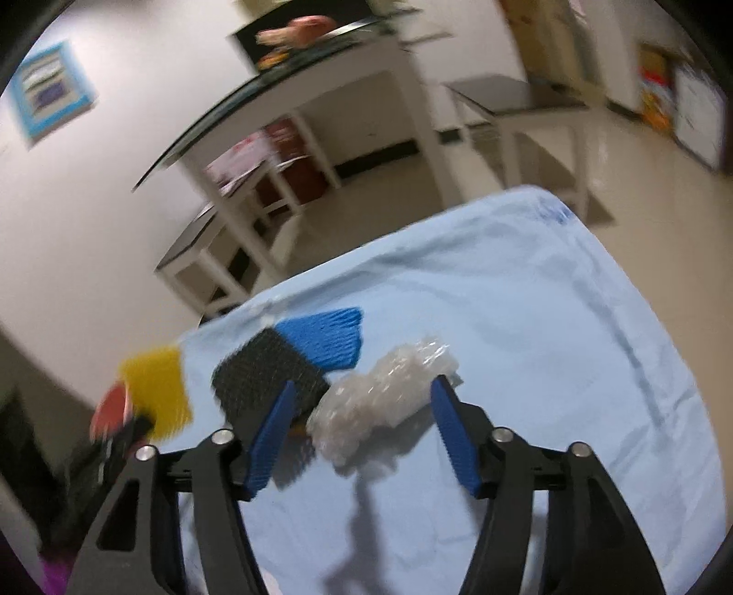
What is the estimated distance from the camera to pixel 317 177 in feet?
5.53

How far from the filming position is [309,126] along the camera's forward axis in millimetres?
1485

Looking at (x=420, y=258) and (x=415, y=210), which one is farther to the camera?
(x=415, y=210)

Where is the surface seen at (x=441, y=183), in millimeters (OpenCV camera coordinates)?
(195, -327, 654)

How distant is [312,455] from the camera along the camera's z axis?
0.18m

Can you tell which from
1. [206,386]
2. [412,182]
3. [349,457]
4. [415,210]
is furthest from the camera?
[412,182]

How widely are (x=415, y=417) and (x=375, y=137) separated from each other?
1.81 metres

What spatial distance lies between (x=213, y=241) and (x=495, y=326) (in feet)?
5.15

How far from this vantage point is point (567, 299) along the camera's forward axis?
0.16 metres

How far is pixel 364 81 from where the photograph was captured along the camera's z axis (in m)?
1.26

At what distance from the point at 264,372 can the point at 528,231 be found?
0.24 m

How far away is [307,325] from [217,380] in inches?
3.65

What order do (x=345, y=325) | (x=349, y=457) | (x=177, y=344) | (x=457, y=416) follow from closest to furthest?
(x=457, y=416), (x=349, y=457), (x=345, y=325), (x=177, y=344)

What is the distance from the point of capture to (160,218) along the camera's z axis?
1.02 metres

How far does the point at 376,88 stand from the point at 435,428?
1.80m

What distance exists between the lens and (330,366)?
8.57 inches

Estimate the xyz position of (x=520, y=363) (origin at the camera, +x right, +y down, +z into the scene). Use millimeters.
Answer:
(99, 34, 158)

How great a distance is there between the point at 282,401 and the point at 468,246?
0.20m

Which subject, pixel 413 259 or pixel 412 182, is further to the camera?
pixel 412 182

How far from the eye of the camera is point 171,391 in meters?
0.18

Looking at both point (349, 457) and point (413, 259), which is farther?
point (413, 259)

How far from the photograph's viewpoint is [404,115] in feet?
4.67

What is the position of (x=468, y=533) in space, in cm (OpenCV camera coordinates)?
(5.6, 12.0, 10.9)
